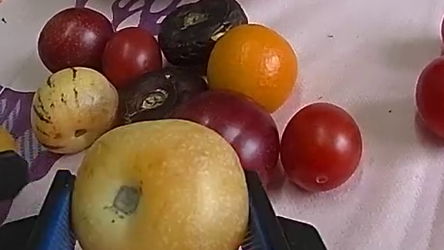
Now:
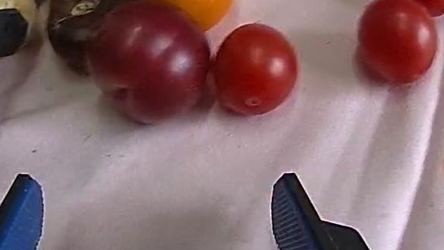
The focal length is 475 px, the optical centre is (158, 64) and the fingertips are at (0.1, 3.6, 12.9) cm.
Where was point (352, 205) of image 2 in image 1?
out of view
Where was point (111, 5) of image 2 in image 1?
[179, 98]
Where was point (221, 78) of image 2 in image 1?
[289, 160]
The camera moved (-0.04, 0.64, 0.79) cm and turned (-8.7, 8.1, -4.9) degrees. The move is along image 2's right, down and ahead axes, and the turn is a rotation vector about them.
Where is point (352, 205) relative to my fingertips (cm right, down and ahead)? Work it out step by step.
In image 1: out of view, so can't triangulate
Depth: about 13.0 cm
Right of the camera: about 5.8 cm
Down from the camera: about 4.2 cm
From the fingertips = (right, down, depth) - fingertips = (5.8, 4.2, 13.0) - (0.1, 3.6, 12.9) = (5.7, 0.6, 0.1) cm
Between the fingers? no
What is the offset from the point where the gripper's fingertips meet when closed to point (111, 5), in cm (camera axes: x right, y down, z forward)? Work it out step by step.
In image 1: (179, 98)
Lens distortion: small
With the camera's turn undone = (179, 98) rotated by (8.7, -8.1, 4.9) degrees = (112, 24)
Disparity in y = 24 - 5 = 19 px
Pixels from centre = 24 - 64 = -40 px
Depth = (focal length * move down - pixels from centre * move ahead) / disparity = (475 * 0.64 - (-40) * 0.79) / 19 = (304 - (-31.6)) / 19 = 335.6 / 19 = 17.7 cm
Right of the camera = (x - centre x) * depth / focal length = (111 - 158) * 17.7 / 475 = -1.8 cm
Down from the camera = (y - centre y) * depth / focal length = (5 - 64) * 17.7 / 475 = -2.2 cm
From the fingertips = (right, down, depth) - fingertips = (-1.8, -2.2, 17.7) - (0.1, 3.6, 12.9) = (-1.9, -5.8, 4.8) cm
Between the fingers? no
